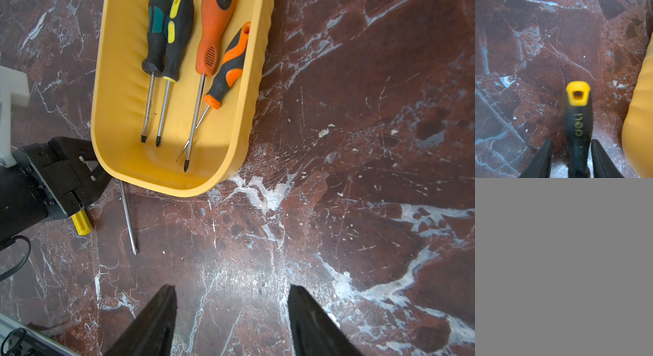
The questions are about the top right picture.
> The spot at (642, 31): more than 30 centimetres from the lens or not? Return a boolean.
false
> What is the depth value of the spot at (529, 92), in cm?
9.8 centimetres
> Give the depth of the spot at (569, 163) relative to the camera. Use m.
0.102 metres
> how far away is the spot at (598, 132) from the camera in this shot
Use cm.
10.4 centimetres
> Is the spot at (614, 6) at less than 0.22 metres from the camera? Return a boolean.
true
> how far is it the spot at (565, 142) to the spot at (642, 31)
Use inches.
5.6 inches
